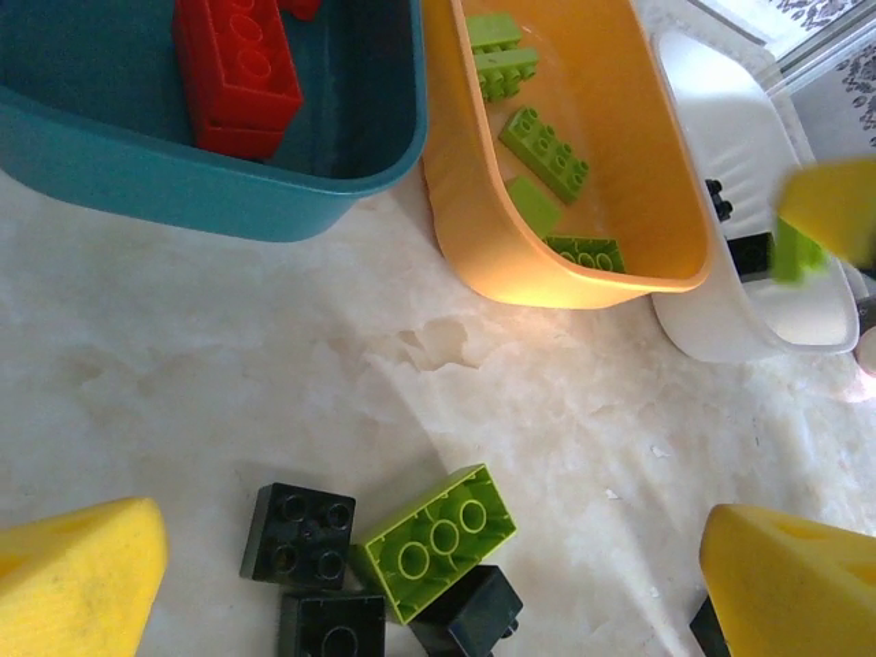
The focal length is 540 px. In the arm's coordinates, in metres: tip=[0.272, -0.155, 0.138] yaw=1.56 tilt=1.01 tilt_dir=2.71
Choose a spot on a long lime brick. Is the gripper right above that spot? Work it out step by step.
Long lime brick: pixel (424, 548)
Spot straight below the gripper: (257, 549)
Gap right in the picture ≈ 0.062 m
Gap up in the picture ≈ 0.003 m
Picture right, in the arm's axes = (cos(yaw), sin(yaw)) = (cos(1.56), sin(1.56)) = (0.011, 1.000)
Picture up, in the arm's axes = (-sin(yaw), cos(yaw)) = (-1.000, 0.011)
Move = gap right × picture right + gap up × picture up = 0.062 × (0.011, 1.000) + 0.003 × (-1.000, 0.011) = (-0.002, 0.062) m
Goal = tip + move = (0.272, -0.155) + (-0.002, 0.062) = (0.270, -0.093) m
Length of the move = √((-0.002)² + 0.062²) = 0.062 m
Lined up (within 0.02 m)? 0.062 ≥ 0.02, so no
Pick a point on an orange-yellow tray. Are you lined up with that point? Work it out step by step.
Orange-yellow tray: pixel (597, 89)
Spot straight below the gripper: (257, 549)
Gap right in the picture ≈ 0.186 m
Gap up in the picture ≈ 0.301 m
Picture right, in the arm's axes = (cos(yaw), sin(yaw)) = (cos(1.56), sin(1.56)) = (0.011, 1.000)
Picture up, in the arm's axes = (-sin(yaw), cos(yaw)) = (-1.000, 0.011)
Move = gap right × picture right + gap up × picture up = 0.186 × (0.011, 1.000) + 0.301 × (-1.000, 0.011) = (-0.299, 0.189) m
Goal = tip + move = (0.272, -0.155) + (-0.299, 0.189) = (-0.027, 0.034) m
Length of the move = √((-0.299)² + 0.189²) = 0.354 m
Lined up (within 0.02 m)? 0.354 ≥ 0.02, so no
